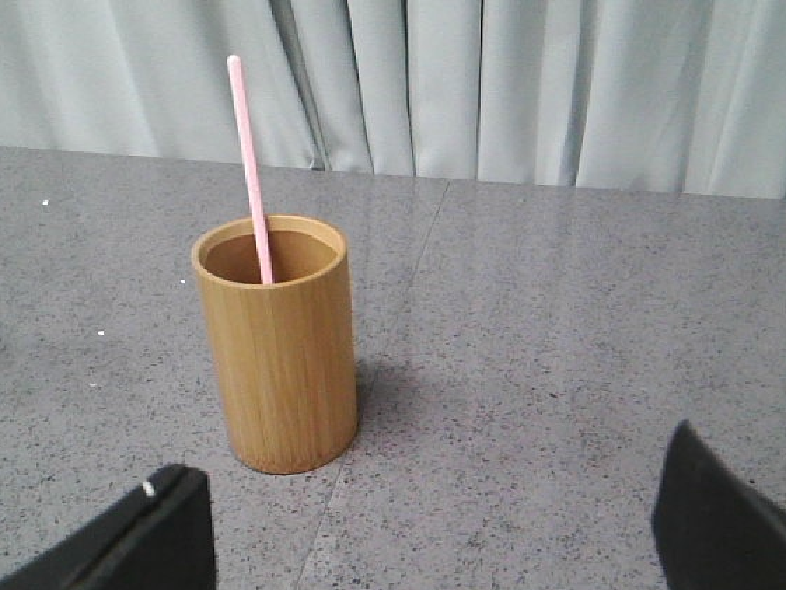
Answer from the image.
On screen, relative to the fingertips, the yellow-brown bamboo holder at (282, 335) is higher.
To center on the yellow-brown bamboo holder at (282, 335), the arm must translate left.
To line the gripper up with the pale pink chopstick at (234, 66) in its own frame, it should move 0.097 metres to the left and 0.068 metres up.
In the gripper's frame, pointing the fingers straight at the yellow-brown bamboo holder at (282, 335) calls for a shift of 0.072 metres to the left and 0.059 metres down.
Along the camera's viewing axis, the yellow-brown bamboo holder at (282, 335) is 0.349 metres out.
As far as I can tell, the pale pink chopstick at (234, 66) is 0.351 metres from the camera.
